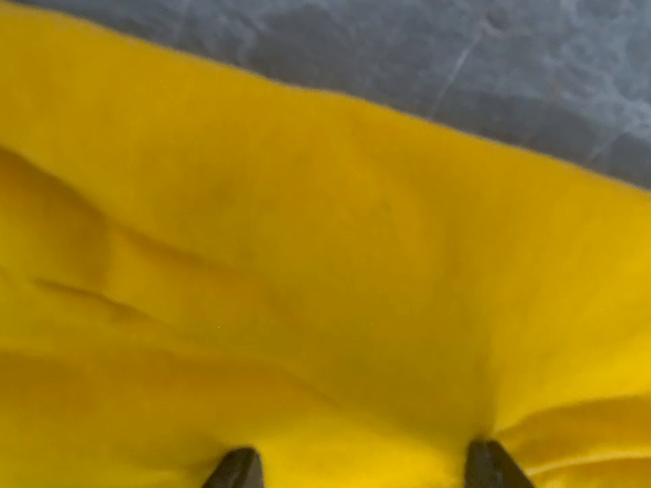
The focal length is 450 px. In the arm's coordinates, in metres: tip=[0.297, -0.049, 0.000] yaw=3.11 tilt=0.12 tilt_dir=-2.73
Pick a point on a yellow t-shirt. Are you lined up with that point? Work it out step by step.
Yellow t-shirt: pixel (81, 259)
Spot straight below the gripper: (363, 459)
Error right in the image ≈ -0.045 m
Error up in the image ≈ 0.049 m
Image right, in the arm's axes = (cos(yaw), sin(yaw)) = (cos(3.11), sin(3.11)) = (-1.000, 0.032)
Image up, in the arm's axes = (-sin(yaw), cos(yaw)) = (-0.032, -1.000)
Move = error right · image right + error up · image up = -0.045 · (-1.000, 0.032) + 0.049 · (-0.032, -1.000) = (0.043, -0.050) m
New position = tip + move = (0.297, -0.049) + (0.043, -0.050) = (0.340, -0.099) m
Distance to move = √(0.043² + (-0.050)²) = 0.066 m
Lined up (within 0.02 m)? 0.066 ≥ 0.02, so no
